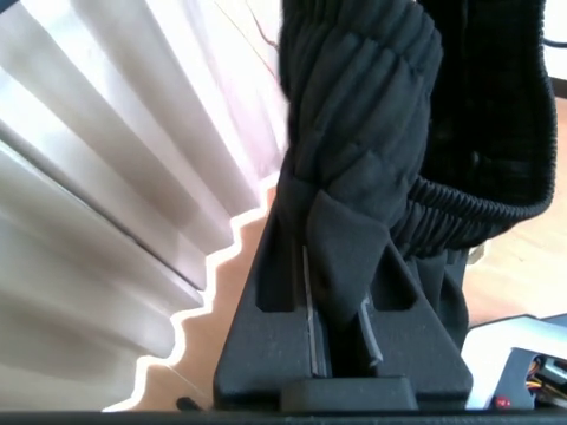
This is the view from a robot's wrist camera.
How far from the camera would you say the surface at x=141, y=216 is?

40.1 inches.

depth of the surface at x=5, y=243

30.1 inches.

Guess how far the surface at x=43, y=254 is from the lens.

32.9 inches.

